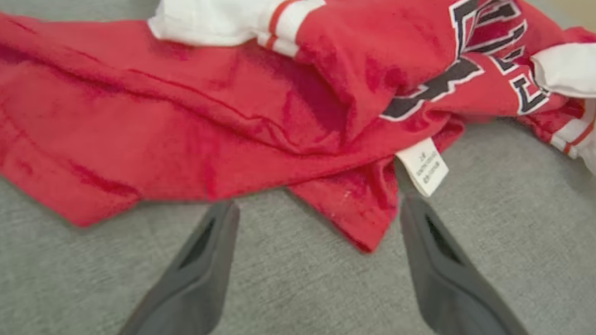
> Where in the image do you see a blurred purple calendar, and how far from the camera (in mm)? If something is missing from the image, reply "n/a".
n/a
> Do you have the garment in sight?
Yes
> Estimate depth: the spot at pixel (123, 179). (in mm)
140
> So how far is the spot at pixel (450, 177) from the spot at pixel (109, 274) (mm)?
159
